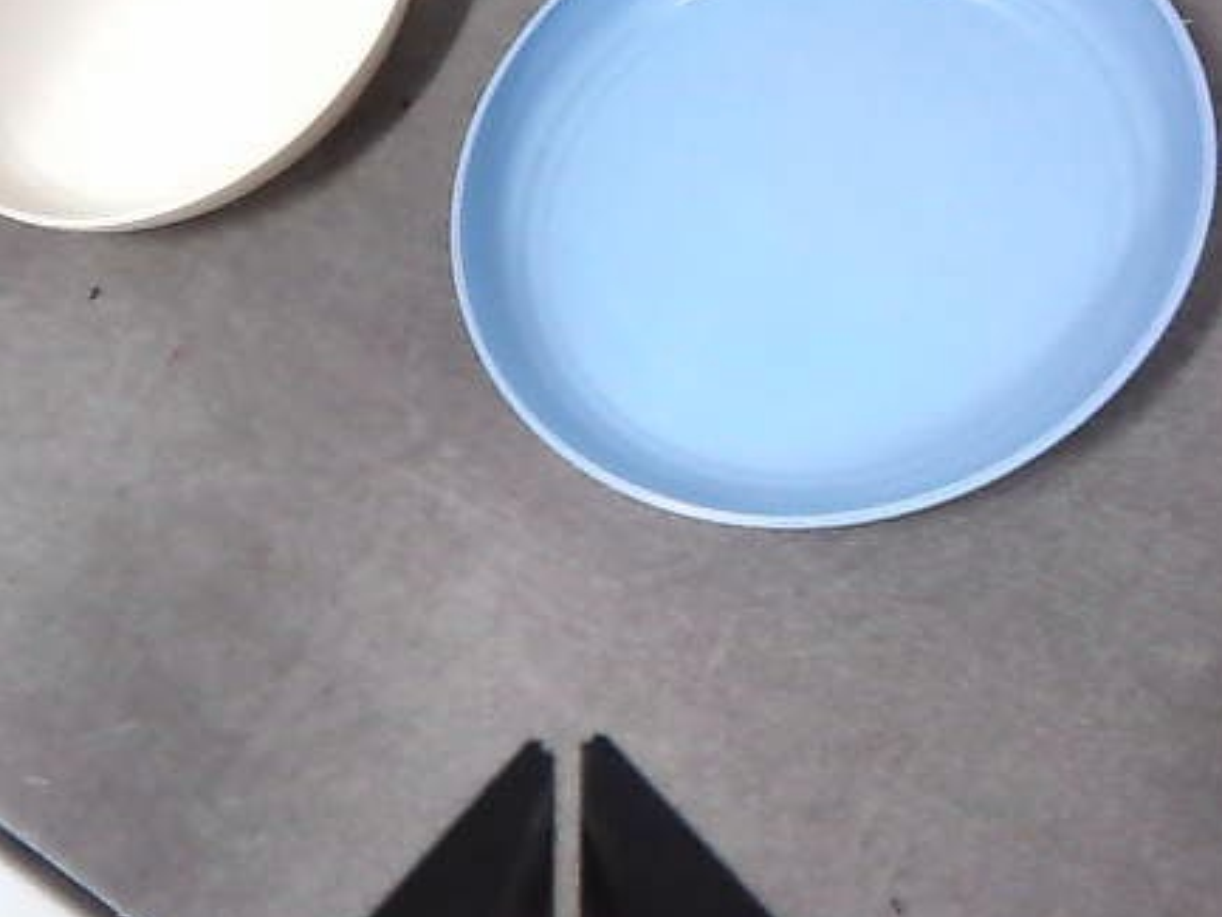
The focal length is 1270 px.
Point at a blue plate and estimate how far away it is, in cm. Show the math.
Location: (836, 176)
Edges: (455, 194), (1212, 194)
Apparent size = 1212 - 455 = 757 px
Actual size: about 19.7 cm
Distance from the camera = focal length * actual size / apparent size = 1270 * 19.7 / 757 = 33.1 cm
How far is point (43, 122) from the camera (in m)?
0.449
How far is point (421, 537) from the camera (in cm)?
36.6
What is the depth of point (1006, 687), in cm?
30.9
